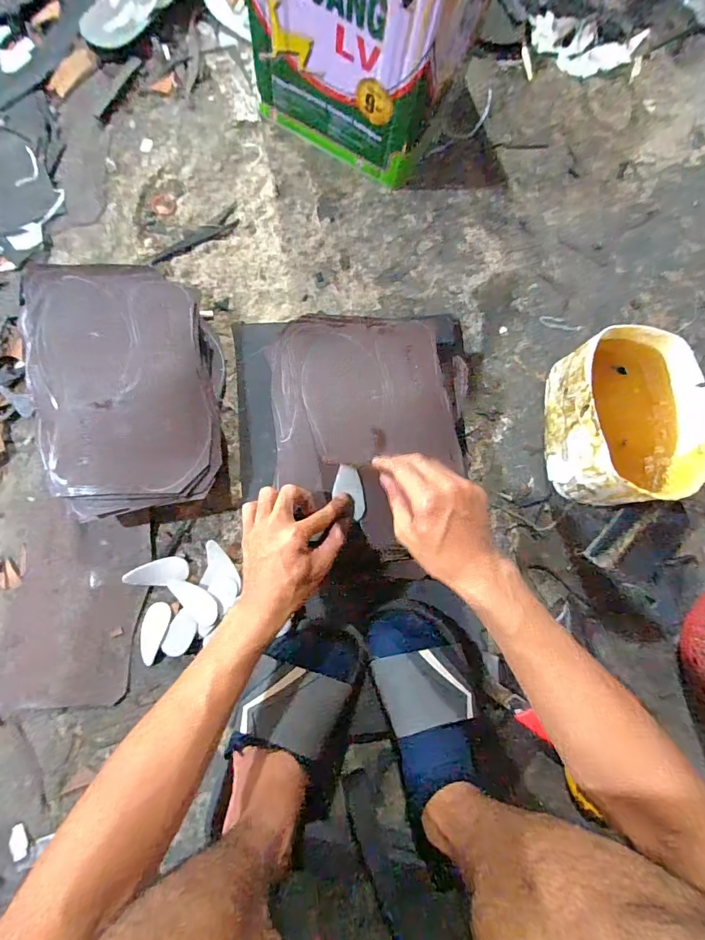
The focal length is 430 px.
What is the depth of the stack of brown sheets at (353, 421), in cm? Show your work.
Edge pixels: (373, 318), (375, 549)
Physical size ≈ 26.7 cm
Size in the image = √((375 - 373)² + (549 - 318)²) = 231 px
Depth = focal length × physical size / size in the image = 430 × 26.7 / 231 = 49.7 cm
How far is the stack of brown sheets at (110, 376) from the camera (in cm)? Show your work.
Edge pixels: (118, 264), (118, 515)
Physical size ≈ 30.2 cm
Size in the image = 515 - 264 = 251 px
Depth = focal length × physical size / size in the image = 430 × 30.2 / 251 = 51.7 cm
